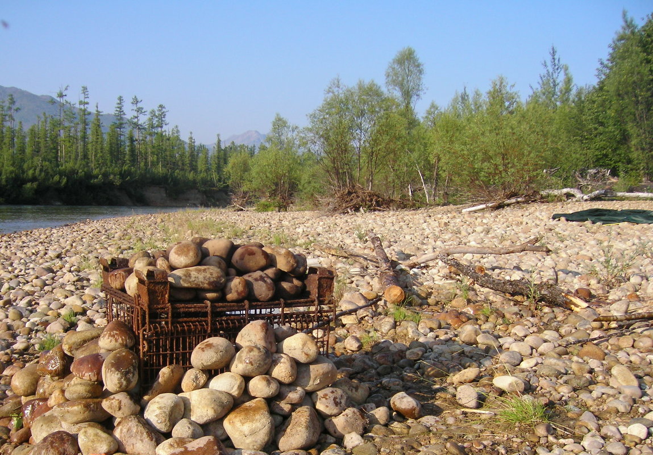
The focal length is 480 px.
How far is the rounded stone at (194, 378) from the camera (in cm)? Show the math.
Edge pixels: (181, 379), (207, 379)
True size ≈ 14.7 cm
Size in pixels = 207 - 181 = 26 px
Depth = focal length * true size / size in pixels = 480 * 14.7 / 26 = 271.4 cm
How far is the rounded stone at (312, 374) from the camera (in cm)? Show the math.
Edge pixels: (292, 383), (336, 367)
True size ≈ 27.7 cm
Size in pixels = sqrt((336 - 292)^2 + (383 - 367)^2) = 47 px
Depth = focal length * true size / size in pixels = 480 * 27.7 / 47 = 282.9 cm
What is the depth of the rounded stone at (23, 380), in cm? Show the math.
Edge pixels: (26, 365), (26, 396)
True size ≈ 20.0 cm
Size in pixels = 396 - 365 = 31 px
Depth = focal length * true size / size in pixels = 480 * 20.0 / 31 = 309.7 cm
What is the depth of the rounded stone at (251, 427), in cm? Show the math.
Edge pixels: (257, 398), (257, 450)
True size ≈ 27.4 cm
Size in pixels = 450 - 398 = 52 px
Depth = focal length * true size / size in pixels = 480 * 27.4 / 52 = 252.9 cm
